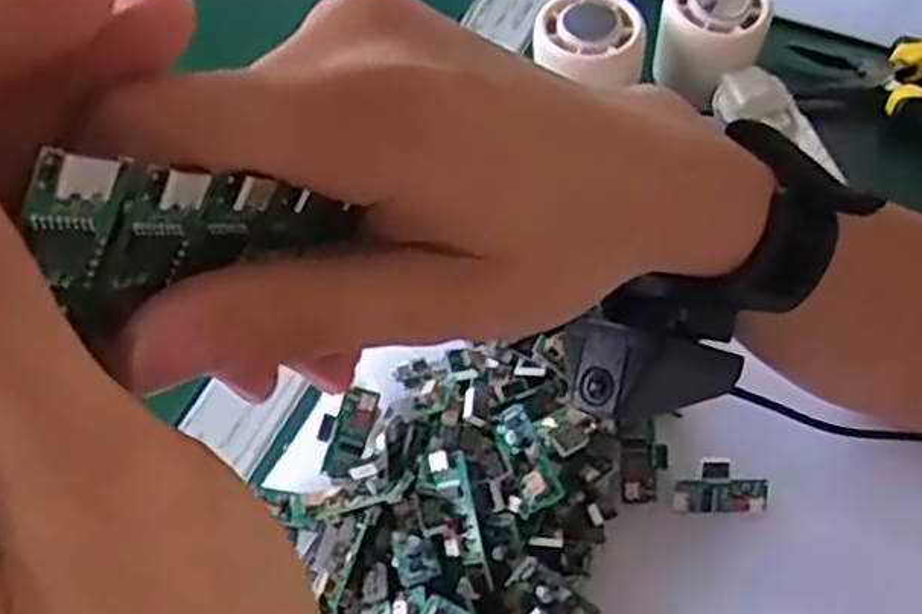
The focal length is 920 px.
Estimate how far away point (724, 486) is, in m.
0.37
